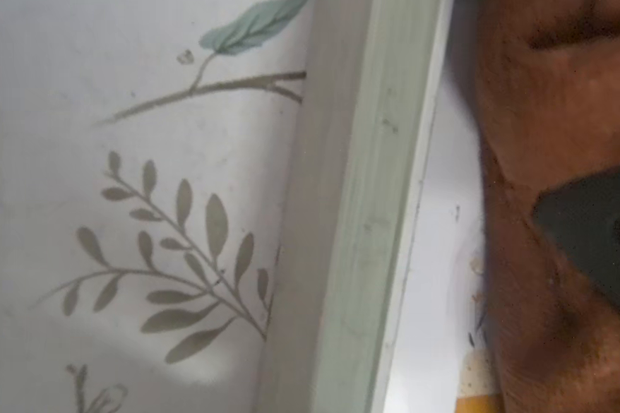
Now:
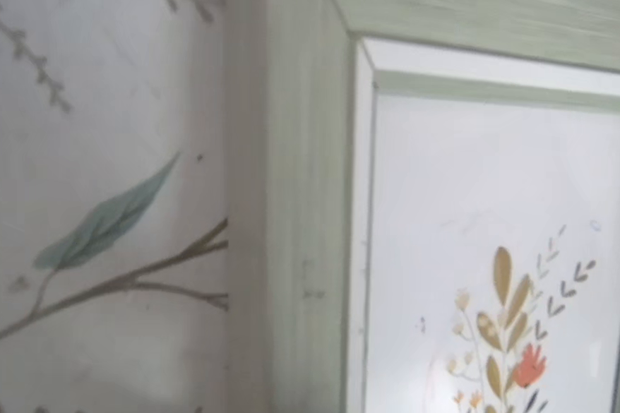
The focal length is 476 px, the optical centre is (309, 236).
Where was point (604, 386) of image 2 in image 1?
out of view
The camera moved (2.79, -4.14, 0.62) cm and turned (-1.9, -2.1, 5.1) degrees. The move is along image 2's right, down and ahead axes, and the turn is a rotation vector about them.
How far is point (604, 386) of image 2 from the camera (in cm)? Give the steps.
Match in image 1: out of view, so can't triangulate
Depth ≈ 14.9 cm
